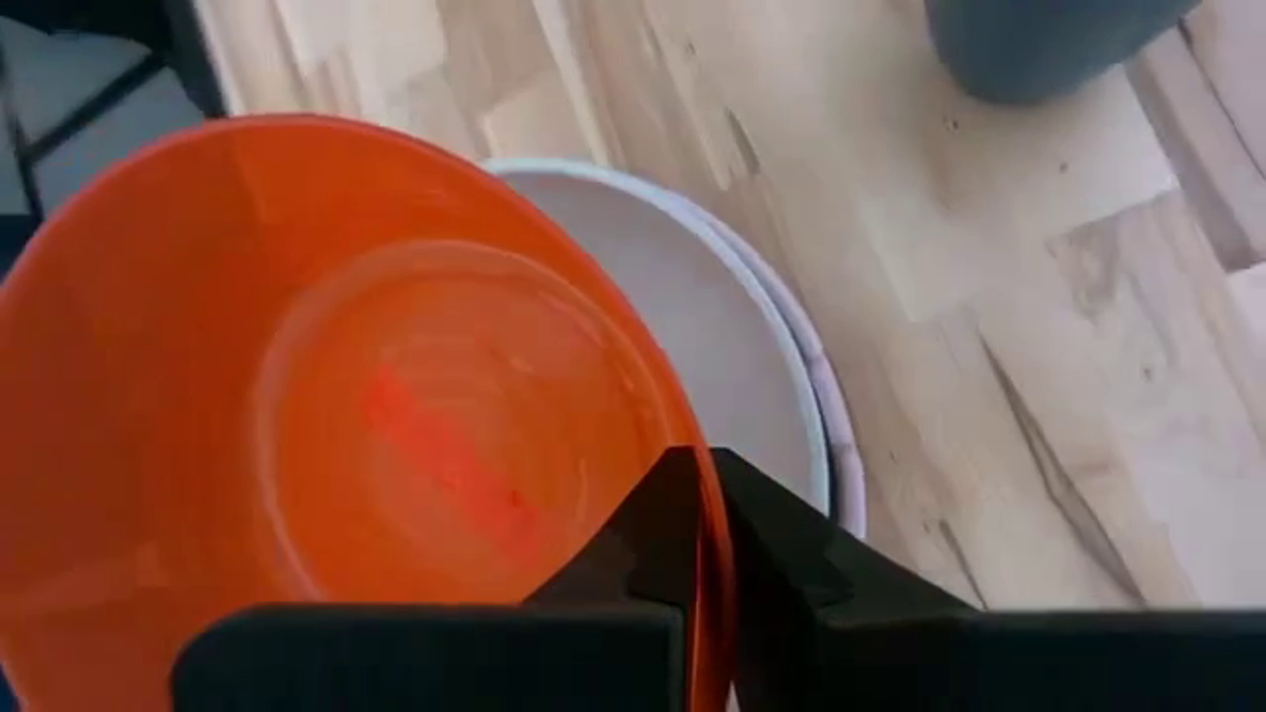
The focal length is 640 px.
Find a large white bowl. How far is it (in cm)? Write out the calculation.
Pixel: (643, 230)
Opposite edges: (575, 163), (829, 477)
Size in pixels = √((829 - 575)² + (477 - 163)²) = 404 px
Real size ≈ 8.9 cm
Distance = focal length × real size / size in pixels = 640 × 8.9 / 404 = 14.1 cm
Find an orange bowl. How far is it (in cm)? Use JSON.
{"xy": [345, 406], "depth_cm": 13.5}
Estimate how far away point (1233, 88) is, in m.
0.196
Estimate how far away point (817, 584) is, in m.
0.062
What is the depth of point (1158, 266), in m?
0.204
